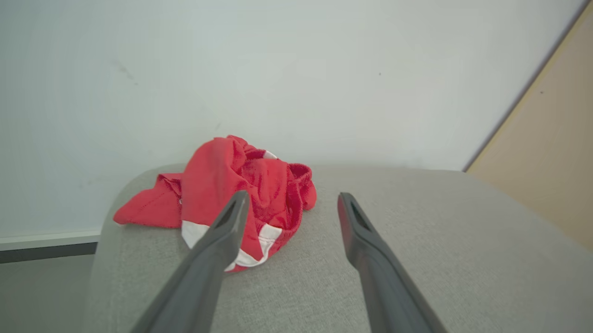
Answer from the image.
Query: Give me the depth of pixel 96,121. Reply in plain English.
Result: Pixel 96,121 lies at roughly 38.0 cm from the camera.
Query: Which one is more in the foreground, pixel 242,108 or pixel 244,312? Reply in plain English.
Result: Out of pixel 242,108 and pixel 244,312, closest to the camera is pixel 244,312.
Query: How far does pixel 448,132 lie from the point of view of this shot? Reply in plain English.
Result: From the viewpoint of this photo, pixel 448,132 is 80.2 cm away.
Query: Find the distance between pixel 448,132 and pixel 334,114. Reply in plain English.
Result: Between pixel 448,132 and pixel 334,114, the distance is 51.7 cm.
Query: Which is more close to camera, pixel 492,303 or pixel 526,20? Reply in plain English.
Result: Of pixel 526,20 and pixel 492,303, the one nearer the lens is pixel 492,303.
